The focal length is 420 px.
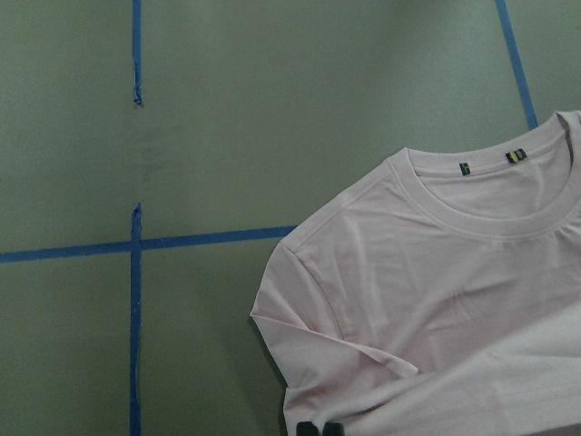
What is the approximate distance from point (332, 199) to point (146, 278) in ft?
0.63

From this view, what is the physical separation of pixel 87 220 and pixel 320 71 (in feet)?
0.92

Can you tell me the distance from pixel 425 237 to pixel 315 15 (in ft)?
0.87

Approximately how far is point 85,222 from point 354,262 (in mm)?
266

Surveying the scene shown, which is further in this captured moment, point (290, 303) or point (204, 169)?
point (204, 169)

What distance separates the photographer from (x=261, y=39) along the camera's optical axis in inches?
17.89

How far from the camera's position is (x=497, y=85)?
428 mm

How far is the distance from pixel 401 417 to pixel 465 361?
64mm

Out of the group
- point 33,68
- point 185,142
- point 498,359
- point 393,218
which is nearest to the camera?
point 498,359

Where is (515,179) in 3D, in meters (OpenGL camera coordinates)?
(0.215, 0.039, -0.404)

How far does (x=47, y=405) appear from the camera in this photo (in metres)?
0.38

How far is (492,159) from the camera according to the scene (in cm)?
40.9

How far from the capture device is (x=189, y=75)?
1.473 feet

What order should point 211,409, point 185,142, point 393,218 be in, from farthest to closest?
point 185,142 → point 393,218 → point 211,409

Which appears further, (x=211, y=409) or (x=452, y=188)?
(x=452, y=188)

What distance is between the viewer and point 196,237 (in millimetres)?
408

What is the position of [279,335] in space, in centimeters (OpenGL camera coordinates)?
(-1.0, -10.2, -37.6)

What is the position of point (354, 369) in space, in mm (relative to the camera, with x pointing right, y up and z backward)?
(56, -130, -370)

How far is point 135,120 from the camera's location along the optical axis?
0.44 metres

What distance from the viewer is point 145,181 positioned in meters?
0.42

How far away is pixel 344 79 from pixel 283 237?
178 millimetres

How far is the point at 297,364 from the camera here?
36.4 cm
